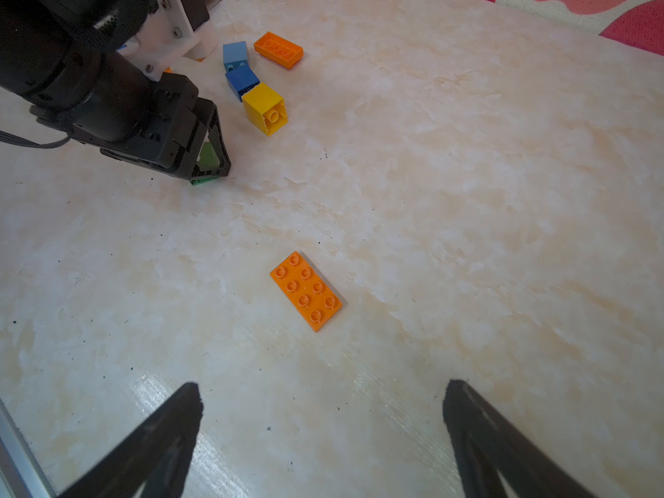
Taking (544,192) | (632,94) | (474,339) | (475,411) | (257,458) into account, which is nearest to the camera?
(475,411)

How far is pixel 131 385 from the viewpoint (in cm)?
22.5

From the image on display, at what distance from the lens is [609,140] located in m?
0.317

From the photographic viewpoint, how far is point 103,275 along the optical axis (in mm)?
262

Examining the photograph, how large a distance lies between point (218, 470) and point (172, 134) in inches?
9.01

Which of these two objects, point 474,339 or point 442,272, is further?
point 442,272

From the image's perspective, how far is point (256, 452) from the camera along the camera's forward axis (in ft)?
0.679

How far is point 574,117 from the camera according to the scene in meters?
0.330

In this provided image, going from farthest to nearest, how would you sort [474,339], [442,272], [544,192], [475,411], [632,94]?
[632,94], [544,192], [442,272], [474,339], [475,411]

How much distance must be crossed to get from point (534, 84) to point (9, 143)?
66.2cm

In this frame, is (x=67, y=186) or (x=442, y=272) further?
(x=67, y=186)

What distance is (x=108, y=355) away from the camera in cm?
23.4

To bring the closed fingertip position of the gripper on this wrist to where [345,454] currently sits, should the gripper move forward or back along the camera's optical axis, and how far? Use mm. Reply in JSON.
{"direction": "forward", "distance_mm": 110}

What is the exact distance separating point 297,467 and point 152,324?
165mm

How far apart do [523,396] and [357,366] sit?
126 millimetres

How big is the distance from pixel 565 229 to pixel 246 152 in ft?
1.105

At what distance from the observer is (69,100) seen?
146 millimetres

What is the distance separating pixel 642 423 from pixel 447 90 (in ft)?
1.122

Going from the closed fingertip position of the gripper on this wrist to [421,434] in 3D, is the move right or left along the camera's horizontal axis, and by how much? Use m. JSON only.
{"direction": "right", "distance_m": 0.069}

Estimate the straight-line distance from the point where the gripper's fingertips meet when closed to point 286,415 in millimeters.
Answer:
143

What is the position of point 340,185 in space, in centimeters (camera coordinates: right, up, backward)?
(0.8, 6.4, -29.8)

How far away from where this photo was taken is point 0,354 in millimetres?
235

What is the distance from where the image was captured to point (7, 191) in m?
0.302

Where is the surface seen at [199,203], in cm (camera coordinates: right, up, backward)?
(-14.2, 4.6, -29.2)

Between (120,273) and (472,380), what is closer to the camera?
(472,380)

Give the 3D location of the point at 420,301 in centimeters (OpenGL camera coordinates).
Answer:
(7.7, -4.3, -24.9)

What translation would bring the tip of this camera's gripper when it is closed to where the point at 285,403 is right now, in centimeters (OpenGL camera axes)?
(-3.3, -6.4, -12.3)
